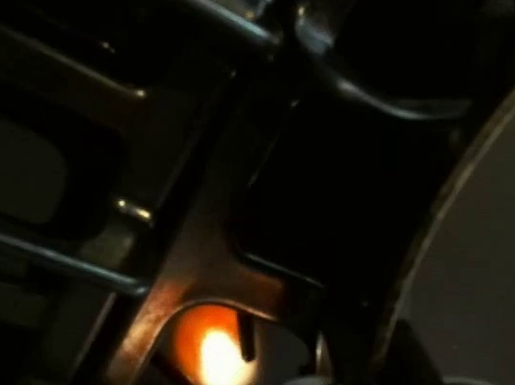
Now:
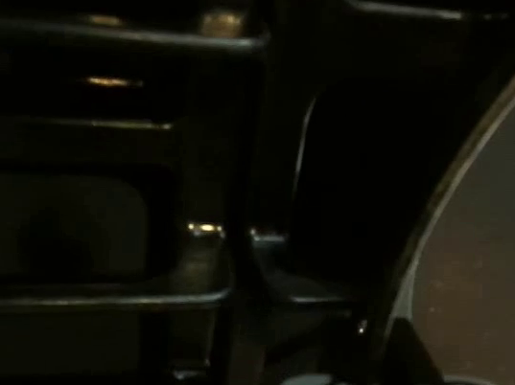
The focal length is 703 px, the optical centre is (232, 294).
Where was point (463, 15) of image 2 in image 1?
[321, 286]
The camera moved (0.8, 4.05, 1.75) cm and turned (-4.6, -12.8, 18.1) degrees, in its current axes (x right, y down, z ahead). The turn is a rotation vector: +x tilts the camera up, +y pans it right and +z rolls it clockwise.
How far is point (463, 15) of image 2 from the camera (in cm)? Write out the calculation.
Same point in image 1: (321, 286)
Lens distortion: small
Without the rotation = (321, 286) rotated by (4.6, 12.8, -18.1) degrees = (470, 173)
Parallax in y = 173 − 15 = 158 px
Pixels from centre = 173 − 294 = -121 px
Depth = (focal length × move down − pixels from centre × move ahead) ÷ parallax = (703 × 4.05 − (-121) × 1.75) ÷ 158 = (2847.15 − (-211.75)) ÷ 158 = 3058.9 ÷ 158 = 19.4 cm
